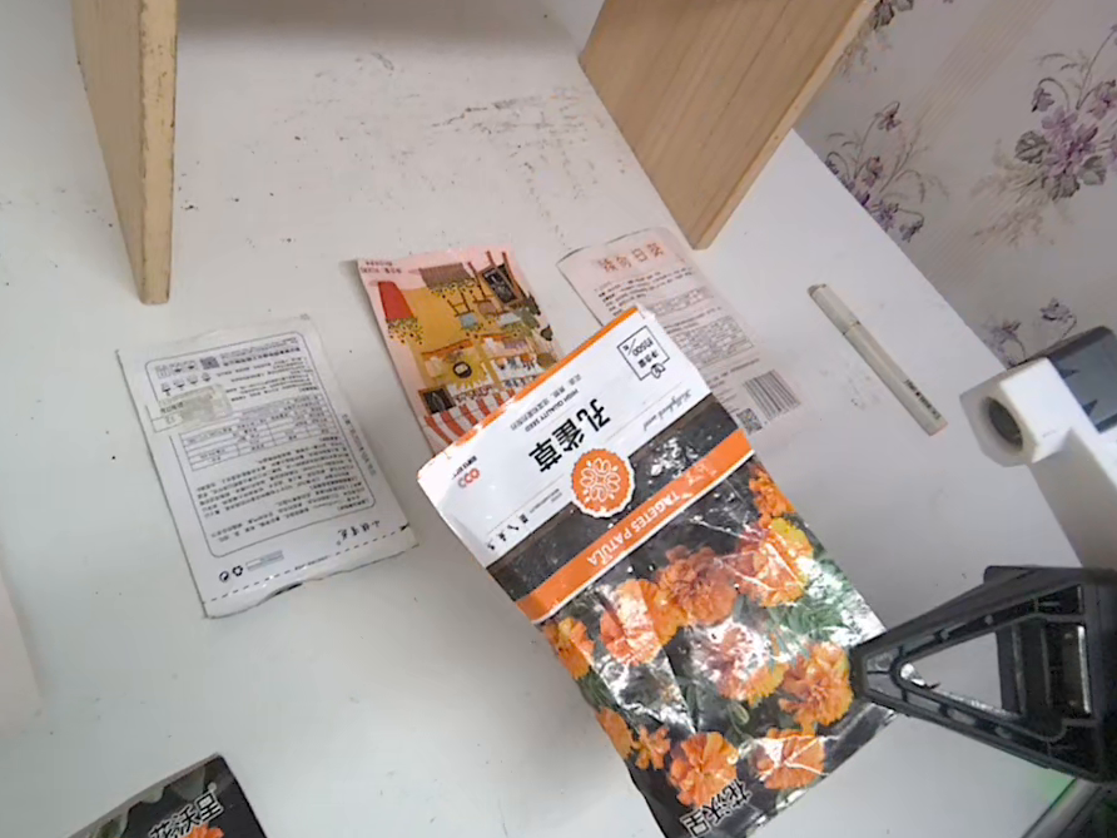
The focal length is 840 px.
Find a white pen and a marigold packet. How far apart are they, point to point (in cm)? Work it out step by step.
White pen: at (832, 305), depth ~ 63.0 cm
Marigold packet: at (615, 502), depth ~ 30.7 cm
Gap across the image ~ 24.8 cm
Depth gap = 63.0 - 30.7 = 32.3 cm
Distance = sqrt(gap across the image**2 + depth gap**2) = sqrt(24.8**2 + 32.3**2) = 40.7 cm
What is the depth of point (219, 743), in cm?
35.3
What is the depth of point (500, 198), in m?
0.583
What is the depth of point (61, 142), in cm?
48.9
